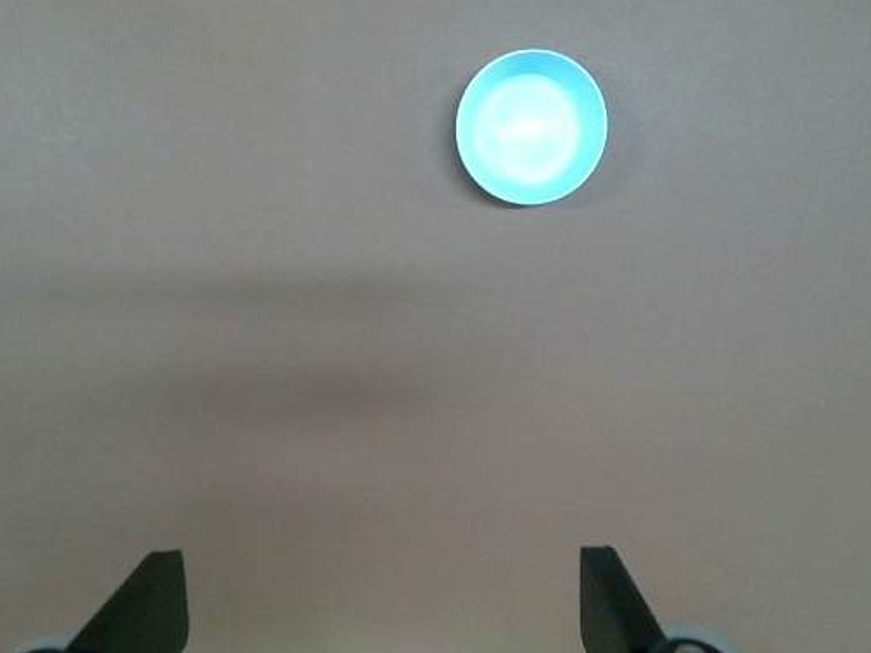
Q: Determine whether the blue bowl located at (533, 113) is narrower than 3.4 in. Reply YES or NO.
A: NO
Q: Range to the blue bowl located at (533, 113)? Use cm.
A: 56.3 cm
